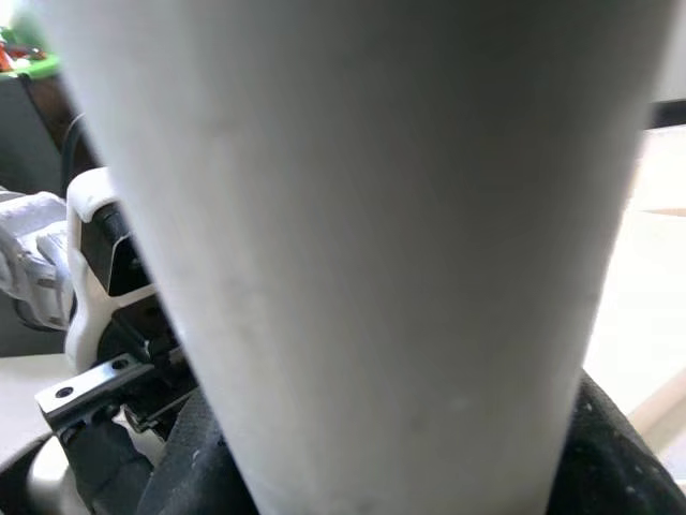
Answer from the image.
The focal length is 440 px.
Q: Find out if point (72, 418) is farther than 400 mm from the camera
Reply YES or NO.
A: NO.
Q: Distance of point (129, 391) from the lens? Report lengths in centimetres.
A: 16.0 cm.
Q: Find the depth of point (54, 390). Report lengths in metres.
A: 0.149 m.
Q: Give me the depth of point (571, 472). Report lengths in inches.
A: 2.5 in.
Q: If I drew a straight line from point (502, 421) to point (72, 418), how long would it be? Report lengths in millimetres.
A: 147 mm.
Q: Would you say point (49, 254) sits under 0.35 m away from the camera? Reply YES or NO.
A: YES.
